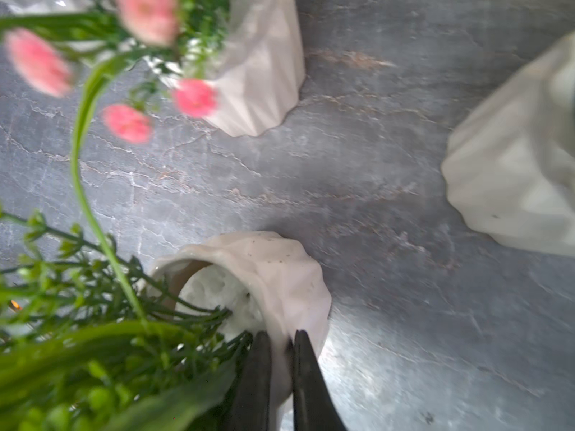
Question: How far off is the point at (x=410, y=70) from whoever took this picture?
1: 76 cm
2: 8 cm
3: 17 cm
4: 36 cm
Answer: 3

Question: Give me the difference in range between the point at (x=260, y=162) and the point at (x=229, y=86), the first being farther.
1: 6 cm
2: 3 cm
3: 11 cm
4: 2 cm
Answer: 1

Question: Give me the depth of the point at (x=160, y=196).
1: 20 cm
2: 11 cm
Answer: 1

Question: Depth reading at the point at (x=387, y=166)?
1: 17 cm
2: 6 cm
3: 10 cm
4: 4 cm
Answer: 1

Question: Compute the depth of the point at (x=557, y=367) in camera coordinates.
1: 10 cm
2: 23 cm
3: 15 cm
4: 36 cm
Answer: 3

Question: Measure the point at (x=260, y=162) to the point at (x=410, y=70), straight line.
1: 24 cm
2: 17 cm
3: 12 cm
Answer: 3

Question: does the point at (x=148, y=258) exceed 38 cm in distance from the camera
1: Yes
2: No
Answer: 2

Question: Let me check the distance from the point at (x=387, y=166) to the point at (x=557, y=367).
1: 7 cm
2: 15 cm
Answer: 2

